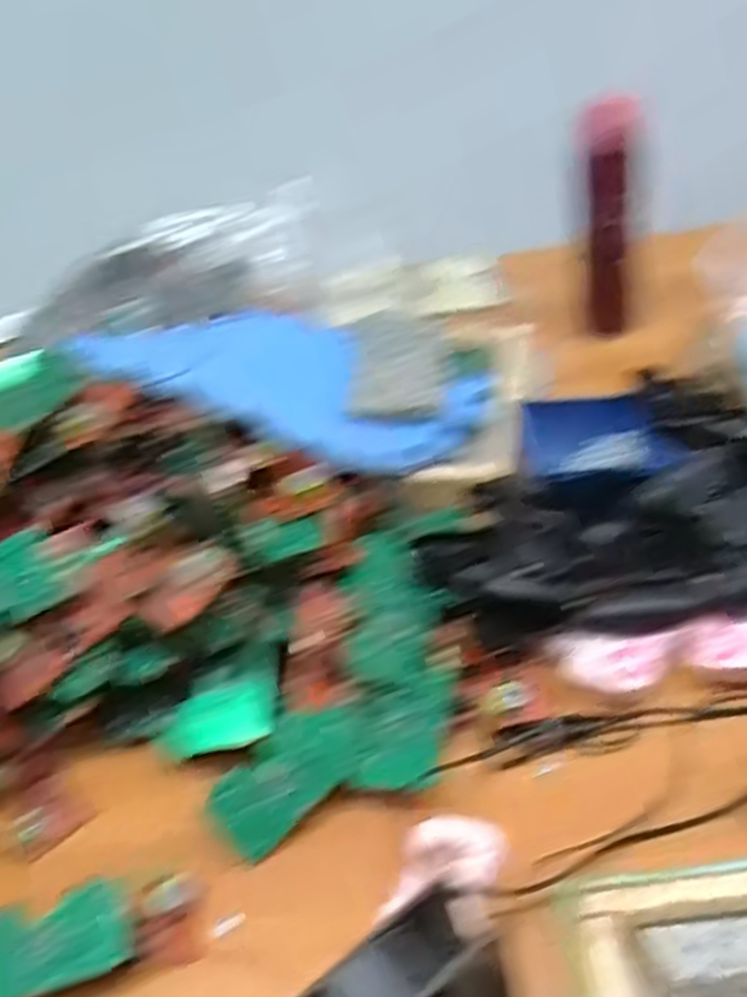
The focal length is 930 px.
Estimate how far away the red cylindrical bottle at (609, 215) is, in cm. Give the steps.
Edges: (609, 94), (609, 338)
Actual span ~ 24.4 cm
Span in the image = 338 - 94 = 244 px
Distance = focal length * actual span / span in the image = 930 * 24.4 / 244 = 93.0 cm
